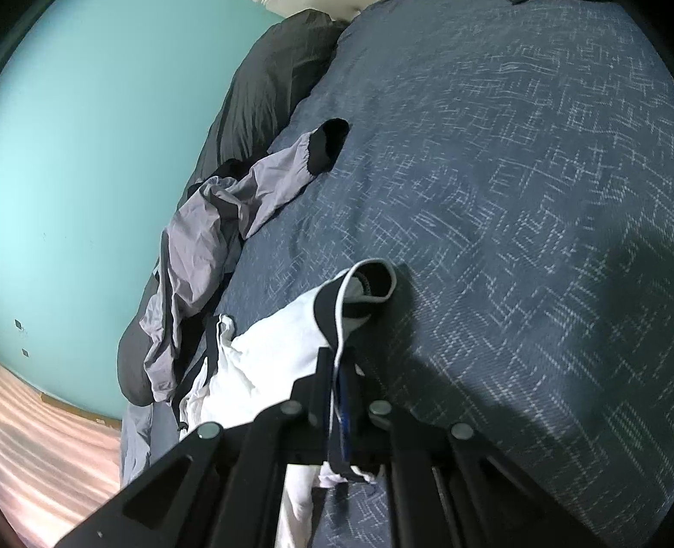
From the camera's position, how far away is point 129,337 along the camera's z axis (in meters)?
0.907

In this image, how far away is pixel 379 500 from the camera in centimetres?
9.5

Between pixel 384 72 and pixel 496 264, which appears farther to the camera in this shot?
pixel 384 72

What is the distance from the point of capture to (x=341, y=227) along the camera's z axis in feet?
0.709

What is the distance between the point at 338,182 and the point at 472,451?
244 mm

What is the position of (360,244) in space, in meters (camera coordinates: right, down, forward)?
(0.017, -0.021, 0.190)

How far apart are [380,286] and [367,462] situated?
0.099 meters

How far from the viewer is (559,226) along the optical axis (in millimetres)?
79

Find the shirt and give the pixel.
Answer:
[270,358]

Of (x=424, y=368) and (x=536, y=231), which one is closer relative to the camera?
(x=536, y=231)

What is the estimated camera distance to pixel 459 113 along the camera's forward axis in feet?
0.496

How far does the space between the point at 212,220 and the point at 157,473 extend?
1.535ft

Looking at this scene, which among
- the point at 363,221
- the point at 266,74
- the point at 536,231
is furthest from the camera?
the point at 266,74

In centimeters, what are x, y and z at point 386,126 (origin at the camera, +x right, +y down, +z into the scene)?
(4.8, -14.5, 22.7)

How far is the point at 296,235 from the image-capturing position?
28.1 centimetres

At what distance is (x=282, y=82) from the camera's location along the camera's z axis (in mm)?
610

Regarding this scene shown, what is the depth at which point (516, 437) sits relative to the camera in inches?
2.57

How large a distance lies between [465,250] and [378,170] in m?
0.118
